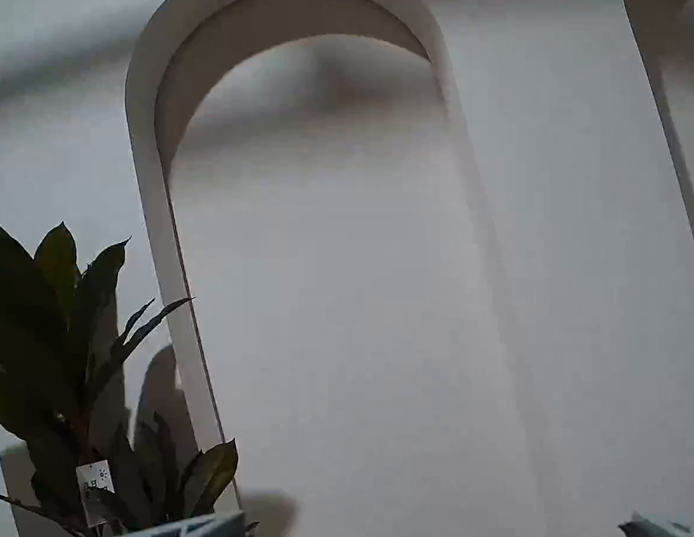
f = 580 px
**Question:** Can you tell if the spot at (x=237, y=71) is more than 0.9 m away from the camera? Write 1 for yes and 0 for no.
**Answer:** 1

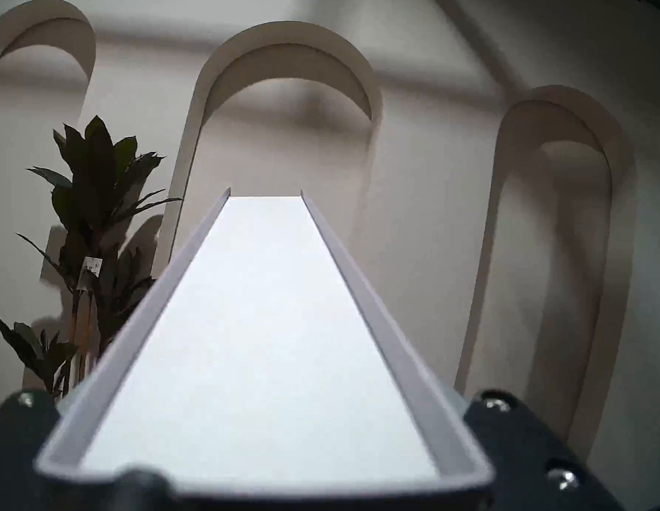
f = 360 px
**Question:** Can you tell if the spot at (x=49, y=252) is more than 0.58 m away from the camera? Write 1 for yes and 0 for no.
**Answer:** 1

